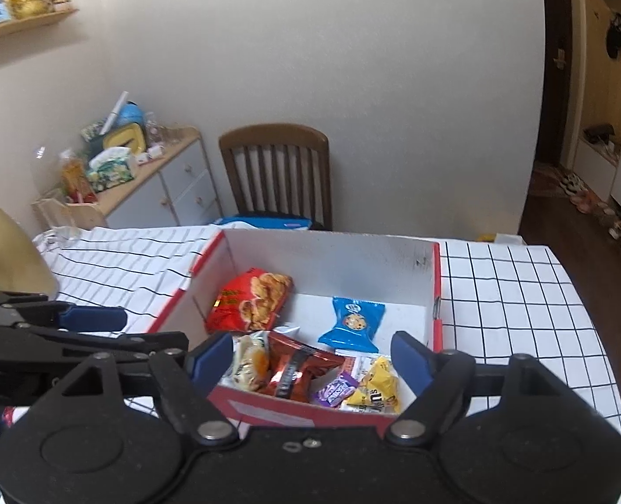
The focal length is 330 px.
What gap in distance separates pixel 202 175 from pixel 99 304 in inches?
32.84

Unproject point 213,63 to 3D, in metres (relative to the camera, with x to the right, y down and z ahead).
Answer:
(-0.350, -0.685, 1.006)

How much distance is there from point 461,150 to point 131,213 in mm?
1119

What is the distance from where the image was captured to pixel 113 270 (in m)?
0.575

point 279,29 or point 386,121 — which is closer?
point 279,29

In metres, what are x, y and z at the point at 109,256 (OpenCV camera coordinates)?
(-0.437, 0.007, 0.615)

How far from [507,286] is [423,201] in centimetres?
83.9

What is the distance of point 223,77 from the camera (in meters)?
1.040

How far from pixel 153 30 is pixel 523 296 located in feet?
4.564

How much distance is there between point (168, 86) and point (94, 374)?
131.2cm

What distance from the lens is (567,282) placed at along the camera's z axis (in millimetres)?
408

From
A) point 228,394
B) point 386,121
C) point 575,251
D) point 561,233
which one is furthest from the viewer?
point 561,233

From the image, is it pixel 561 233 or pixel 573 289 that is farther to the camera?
pixel 561 233

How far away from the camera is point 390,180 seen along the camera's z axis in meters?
1.191

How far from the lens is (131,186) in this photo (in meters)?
0.860

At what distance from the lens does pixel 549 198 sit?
1978 mm

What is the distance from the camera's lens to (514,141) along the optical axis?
3.219 ft

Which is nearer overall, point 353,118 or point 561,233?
point 353,118

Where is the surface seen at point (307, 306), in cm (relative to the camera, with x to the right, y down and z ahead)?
(-0.4, 7.5, 45.0)

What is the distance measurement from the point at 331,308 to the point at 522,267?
0.322 m

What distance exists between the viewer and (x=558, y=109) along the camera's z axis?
2.048 metres

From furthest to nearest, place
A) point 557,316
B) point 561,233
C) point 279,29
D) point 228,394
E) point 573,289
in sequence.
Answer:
point 561,233
point 279,29
point 573,289
point 557,316
point 228,394

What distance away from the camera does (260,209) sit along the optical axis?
135.3 cm
